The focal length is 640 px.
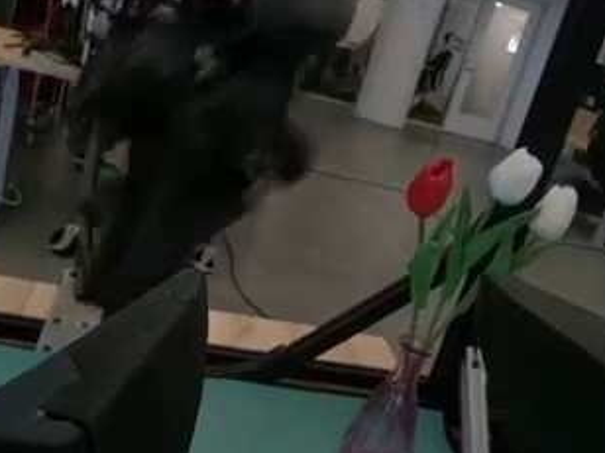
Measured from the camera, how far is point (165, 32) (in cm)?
35.3

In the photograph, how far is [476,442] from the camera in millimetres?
681

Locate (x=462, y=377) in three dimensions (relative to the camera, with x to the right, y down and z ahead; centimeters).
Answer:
(17.6, 16.6, 71.2)

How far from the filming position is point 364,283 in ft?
10.923

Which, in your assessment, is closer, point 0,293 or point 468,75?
point 0,293

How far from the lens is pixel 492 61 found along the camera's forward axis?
5.560m

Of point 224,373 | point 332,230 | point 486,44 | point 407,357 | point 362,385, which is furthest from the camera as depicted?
point 486,44

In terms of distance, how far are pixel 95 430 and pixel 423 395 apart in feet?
2.411

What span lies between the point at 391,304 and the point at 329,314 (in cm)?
227.8

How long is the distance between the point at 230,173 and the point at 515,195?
0.913 ft

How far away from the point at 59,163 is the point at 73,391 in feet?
12.833

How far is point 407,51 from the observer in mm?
5511

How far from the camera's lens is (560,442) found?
0.271 feet

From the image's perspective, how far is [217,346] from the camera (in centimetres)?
73.5

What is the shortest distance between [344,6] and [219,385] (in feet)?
1.449

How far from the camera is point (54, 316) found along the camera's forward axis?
2.300 feet

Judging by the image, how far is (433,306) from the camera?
1.944 ft

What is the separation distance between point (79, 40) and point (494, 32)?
13.000ft

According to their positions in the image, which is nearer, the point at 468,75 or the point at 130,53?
the point at 130,53

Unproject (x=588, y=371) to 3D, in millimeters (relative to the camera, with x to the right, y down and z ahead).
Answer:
(33, 17, 76)

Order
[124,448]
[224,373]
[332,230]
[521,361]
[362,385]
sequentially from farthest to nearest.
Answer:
[332,230] > [362,385] > [224,373] > [521,361] > [124,448]

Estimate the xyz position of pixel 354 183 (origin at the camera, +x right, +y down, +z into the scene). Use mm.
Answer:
(404, -342, 4977)

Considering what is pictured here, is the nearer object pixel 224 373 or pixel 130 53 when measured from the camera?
pixel 130 53
